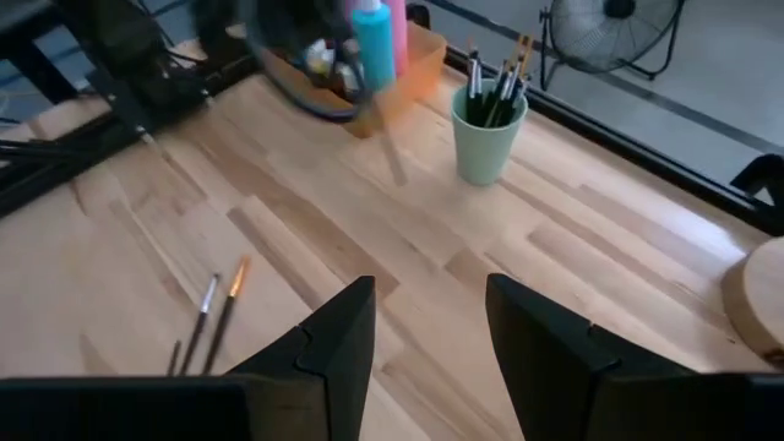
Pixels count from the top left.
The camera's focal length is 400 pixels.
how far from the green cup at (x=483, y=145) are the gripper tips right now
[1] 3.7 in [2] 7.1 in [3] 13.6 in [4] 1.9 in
[3] 13.6 in

